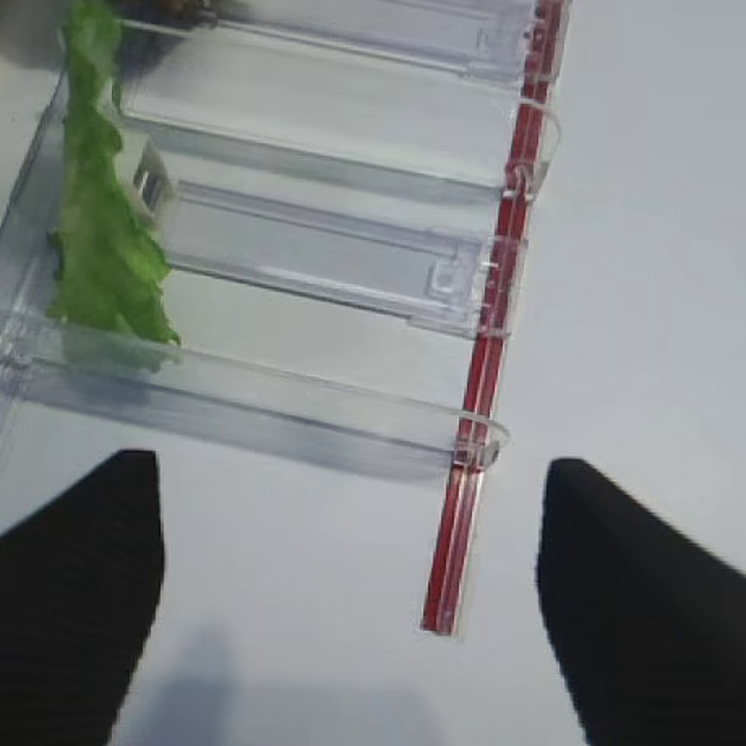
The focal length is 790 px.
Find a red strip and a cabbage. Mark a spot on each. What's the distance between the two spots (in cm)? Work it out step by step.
Red strip: at (479, 391), depth ~ 28.4 cm
Cabbage: at (98, 211), depth ~ 21.9 cm
Offset across the image ~ 12.7 cm
Depth offset = 28.4 - 21.9 = 6.5 cm
Straight-line distance = sqrt(offset across the image**2 + depth offset**2) = sqrt(12.7**2 + 6.5**2) = 14.3 cm
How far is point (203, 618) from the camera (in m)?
0.257
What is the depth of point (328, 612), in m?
0.259
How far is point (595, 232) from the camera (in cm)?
30.5
